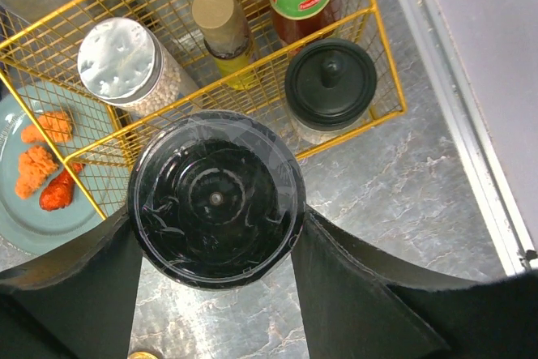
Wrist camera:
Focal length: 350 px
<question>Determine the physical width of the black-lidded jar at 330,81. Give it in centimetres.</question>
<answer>Probably around 6.5 centimetres.</answer>
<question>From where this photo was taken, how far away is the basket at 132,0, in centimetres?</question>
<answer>Depth: 24.3 centimetres.</answer>
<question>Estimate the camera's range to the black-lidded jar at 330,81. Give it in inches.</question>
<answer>It's about 8.9 inches away.</answer>
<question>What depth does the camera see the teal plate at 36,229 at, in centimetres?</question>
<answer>It's roughly 44.1 centimetres from the lens.</answer>
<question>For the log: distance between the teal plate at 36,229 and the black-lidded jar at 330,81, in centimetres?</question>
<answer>About 39.6 centimetres, straight-line.</answer>
